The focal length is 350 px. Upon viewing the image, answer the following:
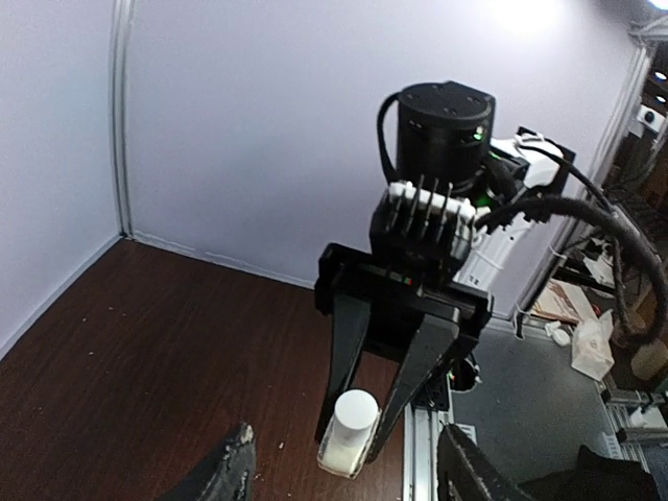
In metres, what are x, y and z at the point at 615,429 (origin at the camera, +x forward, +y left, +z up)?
(0.549, -0.595, -0.368)

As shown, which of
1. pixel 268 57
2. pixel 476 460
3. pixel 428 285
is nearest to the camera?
pixel 476 460

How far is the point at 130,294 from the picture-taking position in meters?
0.615

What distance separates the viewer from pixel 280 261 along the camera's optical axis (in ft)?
2.593

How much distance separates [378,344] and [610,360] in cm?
75.3

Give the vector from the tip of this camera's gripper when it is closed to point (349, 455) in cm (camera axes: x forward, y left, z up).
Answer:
(4.2, -0.1, -3.0)

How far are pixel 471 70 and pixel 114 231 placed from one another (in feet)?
2.881

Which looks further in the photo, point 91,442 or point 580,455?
point 580,455

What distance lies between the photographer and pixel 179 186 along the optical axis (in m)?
0.725

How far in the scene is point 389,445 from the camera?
1.596 ft

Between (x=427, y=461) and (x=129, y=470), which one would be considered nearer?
(x=129, y=470)

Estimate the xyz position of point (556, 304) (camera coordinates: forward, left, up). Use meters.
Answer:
(0.889, -0.620, -0.125)

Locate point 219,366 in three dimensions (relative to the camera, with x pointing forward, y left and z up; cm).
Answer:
(54.1, 20.5, -17.5)

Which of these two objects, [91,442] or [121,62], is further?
[121,62]

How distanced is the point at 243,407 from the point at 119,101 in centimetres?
68.2

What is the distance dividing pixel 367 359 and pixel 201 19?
28.54 inches

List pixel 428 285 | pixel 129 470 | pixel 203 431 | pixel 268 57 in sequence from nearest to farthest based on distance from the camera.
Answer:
1. pixel 428 285
2. pixel 129 470
3. pixel 203 431
4. pixel 268 57

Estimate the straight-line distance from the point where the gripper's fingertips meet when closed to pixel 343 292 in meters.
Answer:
0.097

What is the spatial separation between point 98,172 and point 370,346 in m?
0.756

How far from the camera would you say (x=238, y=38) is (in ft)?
1.790

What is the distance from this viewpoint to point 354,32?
52.3cm

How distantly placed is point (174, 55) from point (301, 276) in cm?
55.8

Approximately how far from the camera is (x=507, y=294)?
77.2 centimetres

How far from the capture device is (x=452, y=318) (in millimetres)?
170

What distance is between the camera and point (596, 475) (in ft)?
1.298

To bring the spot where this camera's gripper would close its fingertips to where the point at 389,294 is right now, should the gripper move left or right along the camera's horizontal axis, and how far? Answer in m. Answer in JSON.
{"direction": "right", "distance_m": 0.023}

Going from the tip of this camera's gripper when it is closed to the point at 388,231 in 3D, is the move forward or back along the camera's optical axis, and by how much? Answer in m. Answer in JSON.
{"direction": "forward", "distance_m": 0.023}
